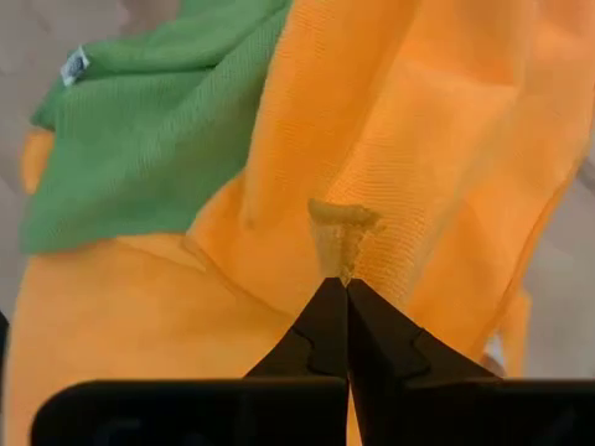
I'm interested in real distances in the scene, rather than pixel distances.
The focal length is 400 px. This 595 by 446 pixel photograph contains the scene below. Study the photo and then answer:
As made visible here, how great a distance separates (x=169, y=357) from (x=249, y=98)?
15.9cm

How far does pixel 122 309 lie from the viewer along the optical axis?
0.821 ft

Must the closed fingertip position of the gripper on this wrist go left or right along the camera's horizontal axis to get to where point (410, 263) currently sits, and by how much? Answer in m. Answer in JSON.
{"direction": "right", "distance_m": 0.027}

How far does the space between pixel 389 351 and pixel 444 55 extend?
15.5cm

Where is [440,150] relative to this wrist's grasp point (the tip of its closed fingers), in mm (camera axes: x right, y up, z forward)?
(43, 48, 48)

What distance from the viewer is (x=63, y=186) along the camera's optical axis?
23.7 centimetres

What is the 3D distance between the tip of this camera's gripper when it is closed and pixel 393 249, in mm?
40

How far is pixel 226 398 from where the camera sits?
0.04m

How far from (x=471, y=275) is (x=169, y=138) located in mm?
180

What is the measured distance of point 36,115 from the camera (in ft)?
0.81

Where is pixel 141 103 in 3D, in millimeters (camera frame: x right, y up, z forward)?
(-91, 70, 238)

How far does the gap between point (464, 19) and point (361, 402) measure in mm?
172

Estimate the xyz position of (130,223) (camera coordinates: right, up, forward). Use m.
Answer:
(-0.097, 0.000, 0.238)

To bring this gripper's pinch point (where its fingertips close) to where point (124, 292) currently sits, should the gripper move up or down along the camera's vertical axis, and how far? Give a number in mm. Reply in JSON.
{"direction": "down", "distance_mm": 24}

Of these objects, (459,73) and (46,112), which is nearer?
(459,73)

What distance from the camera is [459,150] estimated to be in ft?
0.52

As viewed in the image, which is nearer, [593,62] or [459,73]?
[459,73]

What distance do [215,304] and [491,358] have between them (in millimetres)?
152

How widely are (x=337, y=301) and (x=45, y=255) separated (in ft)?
0.77

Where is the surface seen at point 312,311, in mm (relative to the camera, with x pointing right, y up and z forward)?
(3, -18, 83)

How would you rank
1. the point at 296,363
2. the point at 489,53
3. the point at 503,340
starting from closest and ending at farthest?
the point at 296,363, the point at 489,53, the point at 503,340

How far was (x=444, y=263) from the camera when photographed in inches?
8.66

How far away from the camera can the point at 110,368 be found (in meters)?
0.25

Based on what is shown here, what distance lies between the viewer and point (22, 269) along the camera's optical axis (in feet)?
0.89

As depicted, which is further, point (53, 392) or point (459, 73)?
point (53, 392)

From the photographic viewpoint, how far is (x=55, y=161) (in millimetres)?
245

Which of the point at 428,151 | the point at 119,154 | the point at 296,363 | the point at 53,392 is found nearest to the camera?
the point at 296,363
